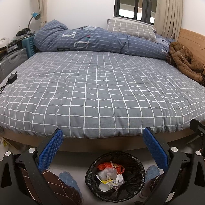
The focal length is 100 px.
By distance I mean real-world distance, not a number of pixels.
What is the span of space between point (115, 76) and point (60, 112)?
0.335m

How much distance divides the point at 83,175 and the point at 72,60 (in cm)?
84.6

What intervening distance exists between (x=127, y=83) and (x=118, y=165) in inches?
18.83

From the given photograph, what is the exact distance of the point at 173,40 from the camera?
102.2 cm

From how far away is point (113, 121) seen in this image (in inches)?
12.16

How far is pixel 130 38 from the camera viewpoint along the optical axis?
84.2 cm

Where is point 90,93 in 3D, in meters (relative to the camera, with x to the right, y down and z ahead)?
(-0.045, -0.035, 0.384)

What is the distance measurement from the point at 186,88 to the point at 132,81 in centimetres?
43.4

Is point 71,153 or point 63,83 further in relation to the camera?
point 71,153

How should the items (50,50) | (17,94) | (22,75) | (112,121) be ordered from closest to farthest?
(112,121), (17,94), (22,75), (50,50)

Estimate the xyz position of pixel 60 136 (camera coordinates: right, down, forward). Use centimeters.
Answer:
(-4.9, 3.9, 10.3)

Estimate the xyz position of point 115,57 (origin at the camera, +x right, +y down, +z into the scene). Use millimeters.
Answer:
(121, -412, 830)

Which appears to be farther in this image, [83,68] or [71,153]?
[71,153]

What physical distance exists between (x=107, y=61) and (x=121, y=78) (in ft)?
0.924

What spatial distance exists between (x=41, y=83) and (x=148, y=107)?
478 millimetres

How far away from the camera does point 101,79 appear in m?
0.472

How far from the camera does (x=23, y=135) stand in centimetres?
35.2

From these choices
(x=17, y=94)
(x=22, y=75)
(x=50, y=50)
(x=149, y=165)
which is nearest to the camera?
(x=17, y=94)

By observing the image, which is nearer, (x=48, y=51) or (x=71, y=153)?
(x=71, y=153)

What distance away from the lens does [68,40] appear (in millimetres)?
831

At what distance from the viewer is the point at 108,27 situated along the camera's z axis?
0.947 meters

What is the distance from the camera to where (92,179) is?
1.200 ft

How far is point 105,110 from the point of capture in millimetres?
325
